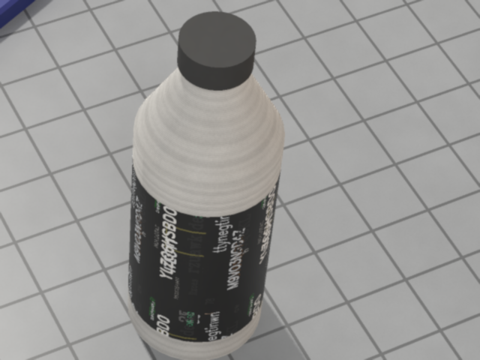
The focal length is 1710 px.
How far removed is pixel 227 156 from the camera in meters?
0.674

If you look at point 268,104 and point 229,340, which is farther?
point 229,340

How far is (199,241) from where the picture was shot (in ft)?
2.312

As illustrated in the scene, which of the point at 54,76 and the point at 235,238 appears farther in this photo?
the point at 54,76

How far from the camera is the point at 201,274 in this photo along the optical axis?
722 mm

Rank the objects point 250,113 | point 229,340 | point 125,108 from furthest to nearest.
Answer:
point 125,108
point 229,340
point 250,113

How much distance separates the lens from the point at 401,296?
0.804m

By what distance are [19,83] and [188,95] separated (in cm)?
22.7

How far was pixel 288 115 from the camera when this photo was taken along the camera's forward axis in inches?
34.30

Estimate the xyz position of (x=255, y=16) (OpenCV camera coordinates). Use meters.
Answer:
(0.008, -0.087, 0.915)

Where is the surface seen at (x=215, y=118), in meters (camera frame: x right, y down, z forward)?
(-0.009, -0.024, 0.666)

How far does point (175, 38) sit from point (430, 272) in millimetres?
193

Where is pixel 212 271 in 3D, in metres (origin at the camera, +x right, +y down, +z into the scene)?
(-0.012, 0.039, 0.721)

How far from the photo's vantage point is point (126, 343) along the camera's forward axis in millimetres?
776

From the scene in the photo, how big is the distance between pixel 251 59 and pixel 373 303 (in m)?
0.187

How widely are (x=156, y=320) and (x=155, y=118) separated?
11.6cm

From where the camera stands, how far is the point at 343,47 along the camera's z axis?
0.905 m

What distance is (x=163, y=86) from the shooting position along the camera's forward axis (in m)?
0.682

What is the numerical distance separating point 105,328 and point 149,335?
0.075 ft

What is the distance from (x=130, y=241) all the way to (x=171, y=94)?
9.6 centimetres

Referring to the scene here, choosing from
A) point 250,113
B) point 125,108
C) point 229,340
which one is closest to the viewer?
point 250,113

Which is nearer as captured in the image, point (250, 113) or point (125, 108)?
point (250, 113)

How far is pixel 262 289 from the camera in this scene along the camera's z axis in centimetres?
76.5
